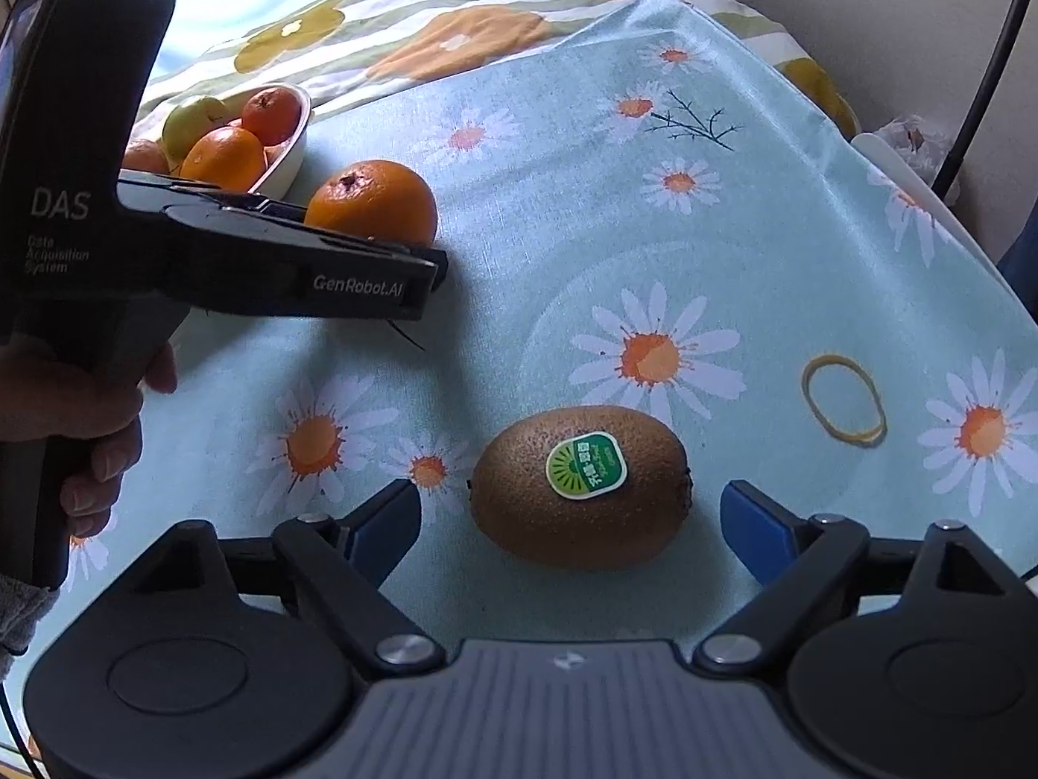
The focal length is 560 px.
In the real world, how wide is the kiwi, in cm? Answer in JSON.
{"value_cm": 6.5}
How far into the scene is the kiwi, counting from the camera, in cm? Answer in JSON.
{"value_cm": 14.6}
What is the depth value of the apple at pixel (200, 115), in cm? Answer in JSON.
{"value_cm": 30.4}
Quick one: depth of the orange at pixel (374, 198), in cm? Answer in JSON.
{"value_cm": 21.4}
